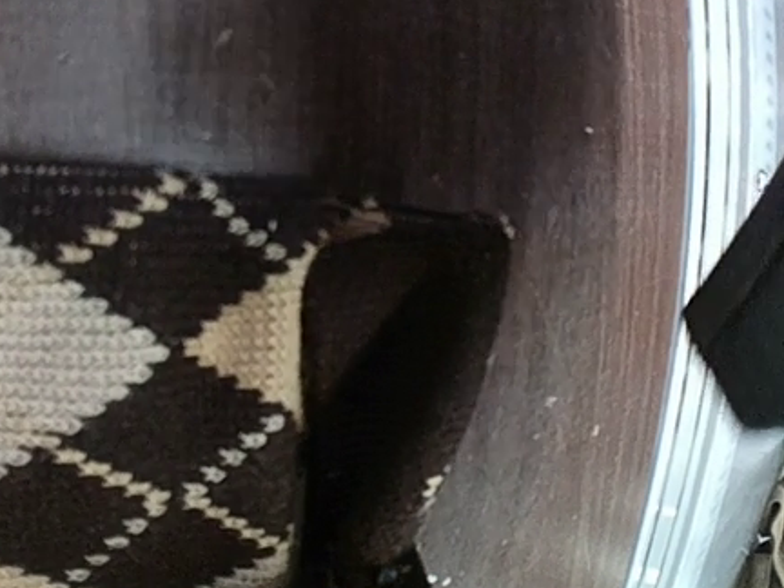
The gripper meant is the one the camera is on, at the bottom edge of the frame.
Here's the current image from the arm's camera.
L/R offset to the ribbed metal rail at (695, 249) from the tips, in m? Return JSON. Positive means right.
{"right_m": 0.120}
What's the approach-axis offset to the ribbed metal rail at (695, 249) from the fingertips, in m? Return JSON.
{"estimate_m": 0.117}
